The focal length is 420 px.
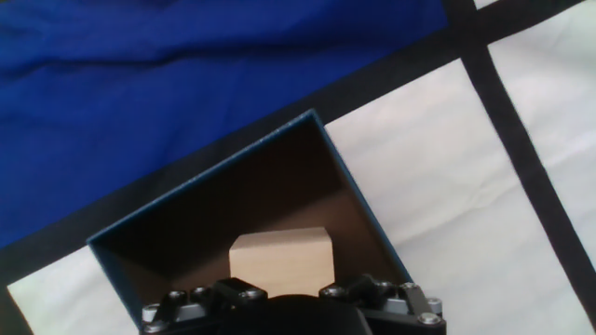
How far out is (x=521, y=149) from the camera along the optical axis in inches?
12.14

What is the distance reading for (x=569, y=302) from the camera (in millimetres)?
309

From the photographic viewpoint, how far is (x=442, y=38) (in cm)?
30.7

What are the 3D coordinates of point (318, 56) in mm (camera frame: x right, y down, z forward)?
(13, -78, 304)

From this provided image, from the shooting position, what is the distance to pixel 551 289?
308 mm

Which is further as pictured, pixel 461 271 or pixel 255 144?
pixel 461 271

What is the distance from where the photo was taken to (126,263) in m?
0.26

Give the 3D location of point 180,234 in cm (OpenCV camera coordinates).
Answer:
(-8.7, 5.0, 30.2)

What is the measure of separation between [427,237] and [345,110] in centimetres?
11.1

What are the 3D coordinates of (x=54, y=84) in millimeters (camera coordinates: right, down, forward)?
(-176, -57, 302)

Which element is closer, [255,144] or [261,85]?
[255,144]

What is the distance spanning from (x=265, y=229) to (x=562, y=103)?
0.770 ft

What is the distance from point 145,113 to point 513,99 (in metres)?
0.27

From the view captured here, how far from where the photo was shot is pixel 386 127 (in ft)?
1.01

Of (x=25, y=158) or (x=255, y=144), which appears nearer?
(x=255, y=144)

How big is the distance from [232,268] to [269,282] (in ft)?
0.08

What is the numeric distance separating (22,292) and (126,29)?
202 mm

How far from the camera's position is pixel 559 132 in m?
0.31

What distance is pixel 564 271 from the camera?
0.31 metres

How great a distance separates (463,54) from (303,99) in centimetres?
12.1

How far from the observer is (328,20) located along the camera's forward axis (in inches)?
11.78
